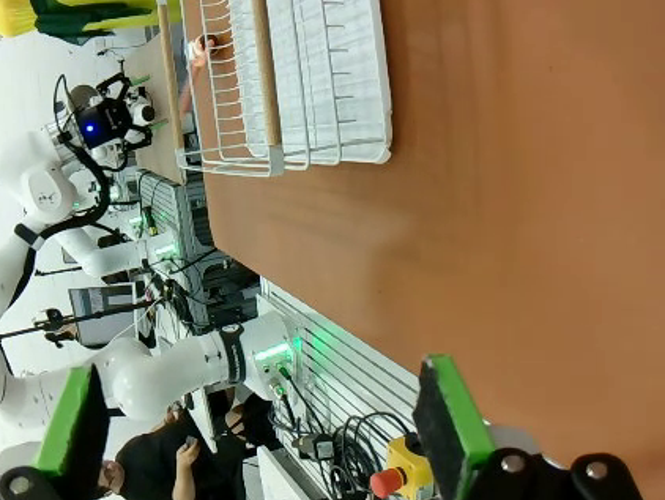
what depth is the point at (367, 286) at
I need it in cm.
73.0
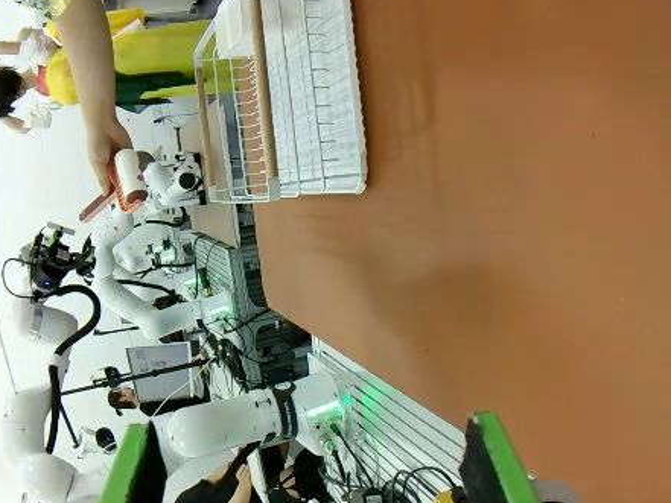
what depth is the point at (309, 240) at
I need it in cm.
103.3
